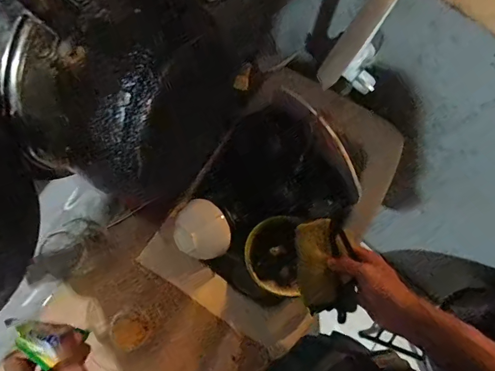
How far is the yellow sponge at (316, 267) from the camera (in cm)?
58.2
